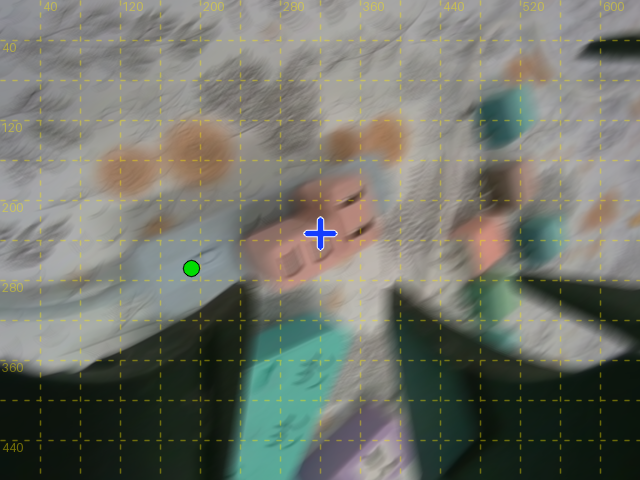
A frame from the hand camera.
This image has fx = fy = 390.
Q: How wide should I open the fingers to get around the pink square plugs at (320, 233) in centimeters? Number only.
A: 5.0
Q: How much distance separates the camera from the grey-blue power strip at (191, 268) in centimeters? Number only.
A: 21.7
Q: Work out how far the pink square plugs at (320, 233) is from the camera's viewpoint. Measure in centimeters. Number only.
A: 20.1
